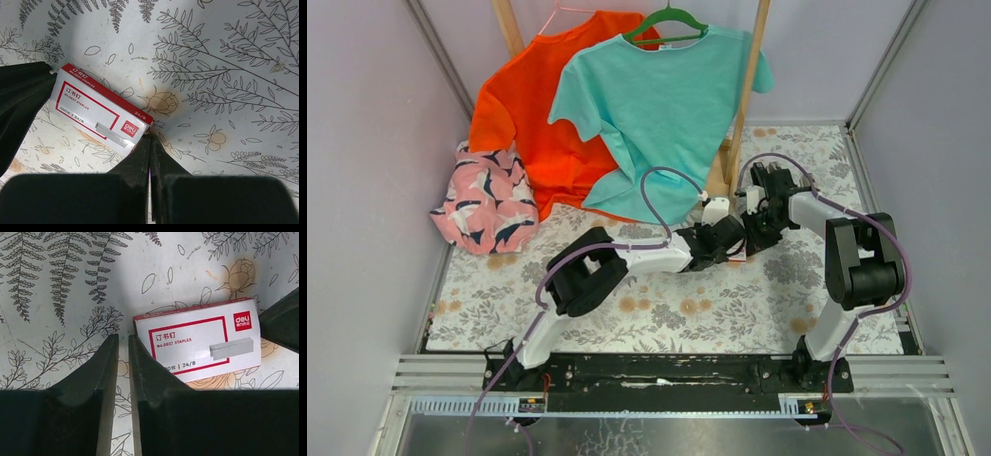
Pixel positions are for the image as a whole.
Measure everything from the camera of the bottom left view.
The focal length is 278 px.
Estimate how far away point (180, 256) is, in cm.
15.3
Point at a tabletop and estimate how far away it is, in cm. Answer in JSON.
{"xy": [47, 243], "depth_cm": 14.1}
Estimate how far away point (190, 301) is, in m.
0.157
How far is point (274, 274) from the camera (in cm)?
16.4
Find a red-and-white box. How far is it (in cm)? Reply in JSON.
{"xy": [205, 340], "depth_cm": 14.7}
